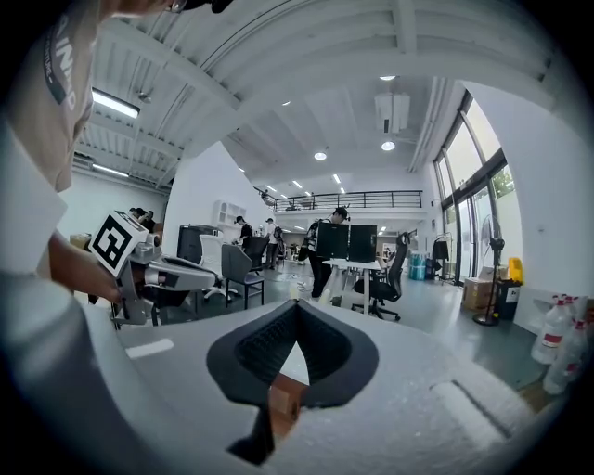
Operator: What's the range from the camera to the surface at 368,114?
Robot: The surface at 368,114 sits about 3708 millimetres away.
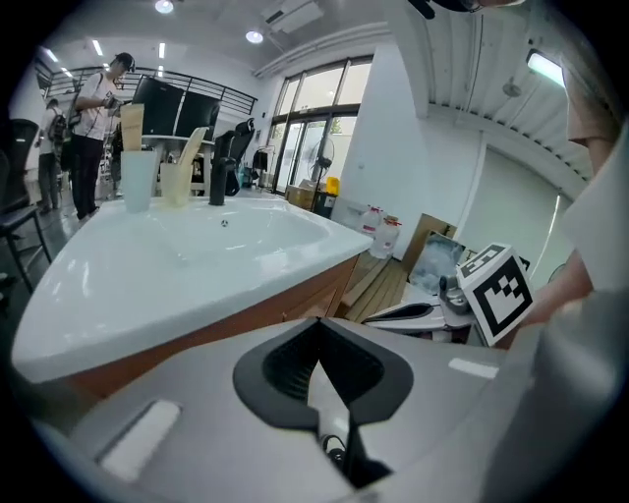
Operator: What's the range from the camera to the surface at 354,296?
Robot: The surface at 354,296 sits about 1042 millimetres away.
